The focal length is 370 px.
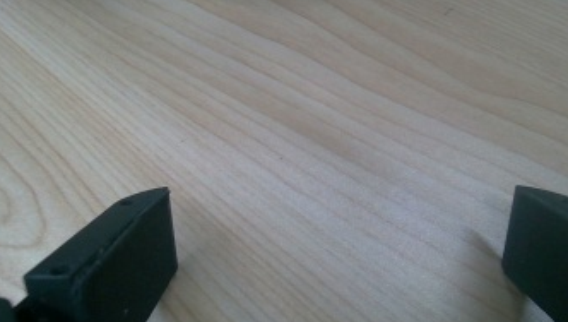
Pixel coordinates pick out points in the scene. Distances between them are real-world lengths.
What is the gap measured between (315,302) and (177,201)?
49 millimetres

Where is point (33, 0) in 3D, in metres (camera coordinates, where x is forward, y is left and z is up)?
(0.163, 0.104, 0.067)

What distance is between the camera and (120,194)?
0.11 metres

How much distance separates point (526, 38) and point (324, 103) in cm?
8.5

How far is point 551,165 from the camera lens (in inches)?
4.35

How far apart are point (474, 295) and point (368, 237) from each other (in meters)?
0.03

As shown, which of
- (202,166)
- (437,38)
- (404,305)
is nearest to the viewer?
(404,305)

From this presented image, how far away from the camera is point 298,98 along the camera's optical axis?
12.8 centimetres

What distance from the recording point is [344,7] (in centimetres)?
15.2

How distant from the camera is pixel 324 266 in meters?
0.10

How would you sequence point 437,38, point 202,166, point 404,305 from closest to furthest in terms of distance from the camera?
point 404,305 < point 202,166 < point 437,38

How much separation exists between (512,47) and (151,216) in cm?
14.0

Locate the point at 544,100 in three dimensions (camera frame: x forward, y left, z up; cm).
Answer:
(12.4, -9.0, 2.1)

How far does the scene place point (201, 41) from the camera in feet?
0.48

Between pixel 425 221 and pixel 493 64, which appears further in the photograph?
pixel 493 64

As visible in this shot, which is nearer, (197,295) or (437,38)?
(197,295)

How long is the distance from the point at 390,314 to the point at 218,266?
4.6cm

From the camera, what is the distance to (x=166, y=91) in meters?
0.13

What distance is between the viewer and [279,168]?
114 millimetres

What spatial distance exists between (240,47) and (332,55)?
0.115ft

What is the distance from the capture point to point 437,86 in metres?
0.13

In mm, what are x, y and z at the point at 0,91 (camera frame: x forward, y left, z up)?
(136, 99, 24)

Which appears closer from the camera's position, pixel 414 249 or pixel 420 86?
pixel 414 249
